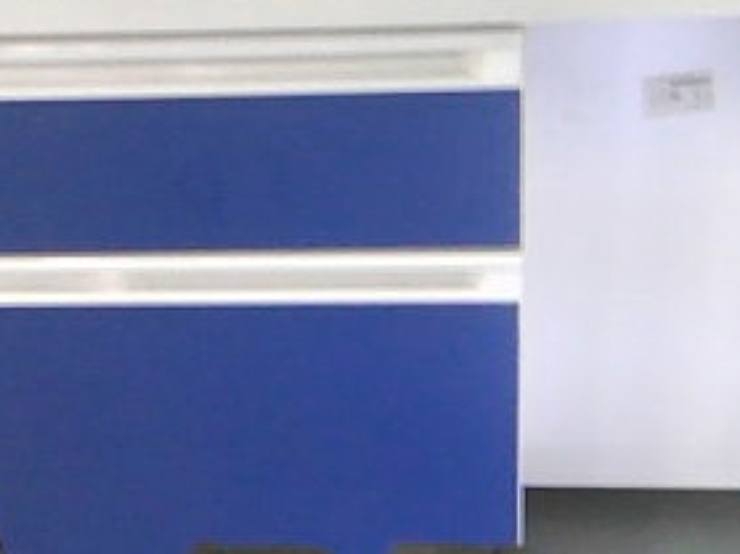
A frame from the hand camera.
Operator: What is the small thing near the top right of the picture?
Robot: It is a small greyish rectangular patch that looks like a label or sticker.
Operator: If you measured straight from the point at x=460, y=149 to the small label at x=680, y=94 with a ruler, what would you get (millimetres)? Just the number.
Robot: 462
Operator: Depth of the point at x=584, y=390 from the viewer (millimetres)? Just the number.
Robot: 1324
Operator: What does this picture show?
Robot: It shows a blurry close view of what look like two blue drawer fronts with pale horizontal strips above them, next to a plain whitish panel.
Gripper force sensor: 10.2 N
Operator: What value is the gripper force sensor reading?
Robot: 10.2 N
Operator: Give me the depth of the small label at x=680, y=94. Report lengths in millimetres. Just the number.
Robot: 1148
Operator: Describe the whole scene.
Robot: Two flat blue panels, which look like drawer fronts, are stacked on the left, each with a pale recessed strip along its top. A plain whitish panel with a small greyish mark or sticker stands on the right. A dark grey area is visible below it, and the image is rather blurry.
